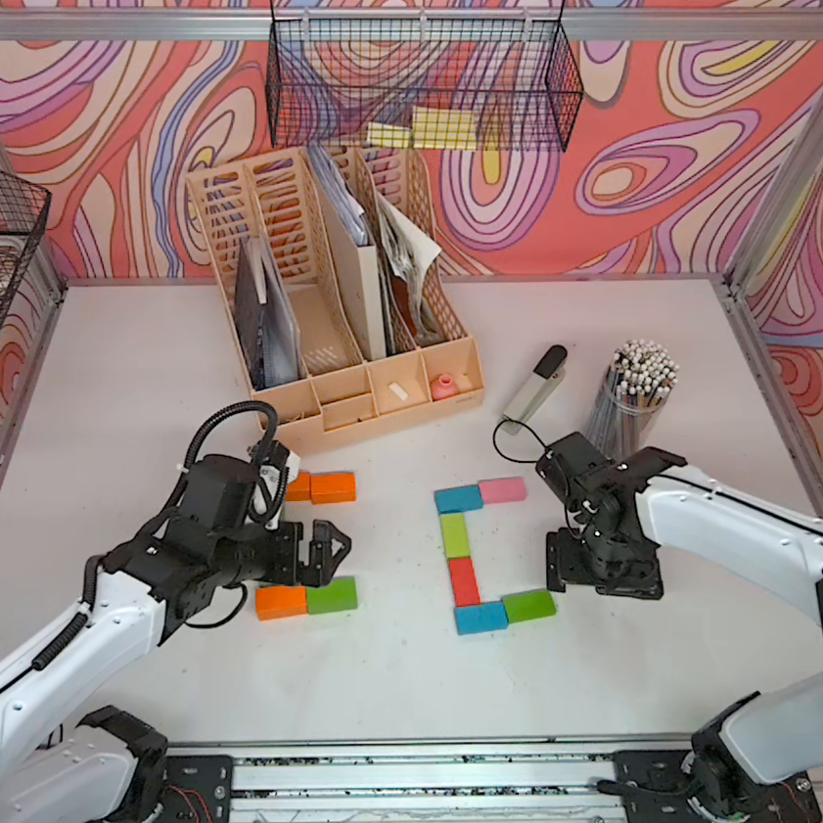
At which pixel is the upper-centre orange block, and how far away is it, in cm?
(341, 486), 97.1 cm
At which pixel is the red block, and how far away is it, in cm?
(465, 582), 89.2 cm
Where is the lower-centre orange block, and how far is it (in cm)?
(272, 604), 86.2 cm
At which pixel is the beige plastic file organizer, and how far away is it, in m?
(346, 326), 1.051 m
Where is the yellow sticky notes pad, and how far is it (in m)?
(414, 134), 0.867 m
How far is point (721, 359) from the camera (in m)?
1.17
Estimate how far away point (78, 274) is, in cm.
125.6
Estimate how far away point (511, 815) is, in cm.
74.1
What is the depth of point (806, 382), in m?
1.10
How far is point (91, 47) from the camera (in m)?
0.95
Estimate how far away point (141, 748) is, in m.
0.64
